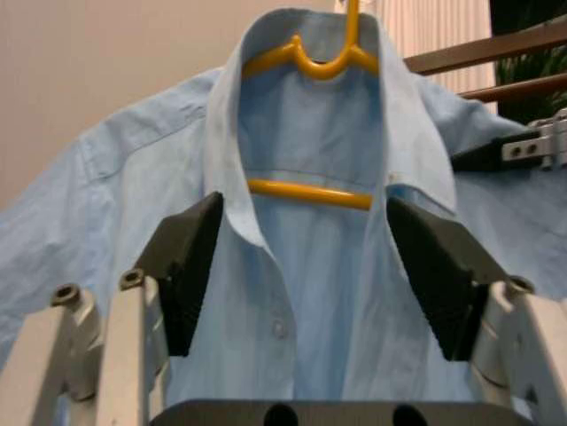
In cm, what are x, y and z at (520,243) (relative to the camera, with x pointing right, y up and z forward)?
(20.3, -1.8, 24.1)

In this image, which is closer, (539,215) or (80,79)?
(539,215)

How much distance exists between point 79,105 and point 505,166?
1.886ft

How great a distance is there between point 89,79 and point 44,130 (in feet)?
0.32

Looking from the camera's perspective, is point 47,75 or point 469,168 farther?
point 47,75

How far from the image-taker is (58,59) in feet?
1.45

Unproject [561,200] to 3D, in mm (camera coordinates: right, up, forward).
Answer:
(231, 10, 235)

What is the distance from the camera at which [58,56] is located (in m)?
0.44

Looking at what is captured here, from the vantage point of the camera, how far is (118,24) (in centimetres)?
51.7

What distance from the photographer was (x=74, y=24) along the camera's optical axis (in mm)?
462

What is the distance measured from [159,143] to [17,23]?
0.30 metres

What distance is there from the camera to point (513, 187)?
9.84 inches

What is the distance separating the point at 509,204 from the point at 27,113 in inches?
23.51

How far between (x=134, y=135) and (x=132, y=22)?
0.34 meters

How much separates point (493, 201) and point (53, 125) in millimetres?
573

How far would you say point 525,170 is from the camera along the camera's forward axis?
24.8 centimetres

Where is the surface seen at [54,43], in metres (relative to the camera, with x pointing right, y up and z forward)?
(-0.351, 0.199, 0.438)

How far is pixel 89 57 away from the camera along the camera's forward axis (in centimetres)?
47.6

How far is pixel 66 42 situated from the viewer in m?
0.45

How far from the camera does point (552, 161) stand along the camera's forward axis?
232 millimetres

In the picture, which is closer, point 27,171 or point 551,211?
point 551,211
